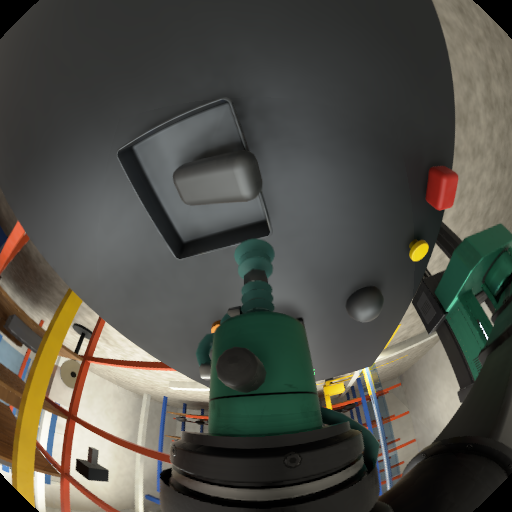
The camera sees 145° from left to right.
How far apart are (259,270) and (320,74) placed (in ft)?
0.98

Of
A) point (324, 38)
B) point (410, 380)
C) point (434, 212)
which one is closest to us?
point (324, 38)

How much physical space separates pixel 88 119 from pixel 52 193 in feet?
0.68

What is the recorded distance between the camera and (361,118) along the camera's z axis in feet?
0.78

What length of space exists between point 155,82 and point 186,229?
0.874ft

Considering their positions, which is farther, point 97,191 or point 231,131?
point 97,191

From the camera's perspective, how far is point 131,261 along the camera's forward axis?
41.0 cm

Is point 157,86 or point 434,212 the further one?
point 434,212

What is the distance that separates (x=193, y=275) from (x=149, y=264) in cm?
10.7

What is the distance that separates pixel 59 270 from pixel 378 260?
92.5 cm

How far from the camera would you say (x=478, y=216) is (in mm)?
1281

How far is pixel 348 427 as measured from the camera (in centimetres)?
4.0

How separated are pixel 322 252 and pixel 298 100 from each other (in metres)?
0.30

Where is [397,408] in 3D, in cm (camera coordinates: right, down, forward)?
(650.1, 700.7, 575.0)

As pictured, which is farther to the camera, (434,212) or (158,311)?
(158,311)

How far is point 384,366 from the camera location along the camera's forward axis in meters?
4.48

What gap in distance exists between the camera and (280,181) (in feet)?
1.03

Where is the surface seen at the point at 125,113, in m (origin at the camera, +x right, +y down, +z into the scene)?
(-0.205, -0.224, 0.215)

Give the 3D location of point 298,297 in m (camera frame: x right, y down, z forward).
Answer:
(0.111, 0.108, 0.513)

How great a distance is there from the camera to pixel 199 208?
1.102 feet

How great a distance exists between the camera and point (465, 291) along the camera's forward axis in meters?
0.38

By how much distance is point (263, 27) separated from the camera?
0.15 metres

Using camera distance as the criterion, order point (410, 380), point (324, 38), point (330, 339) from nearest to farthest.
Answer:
point (324, 38), point (330, 339), point (410, 380)
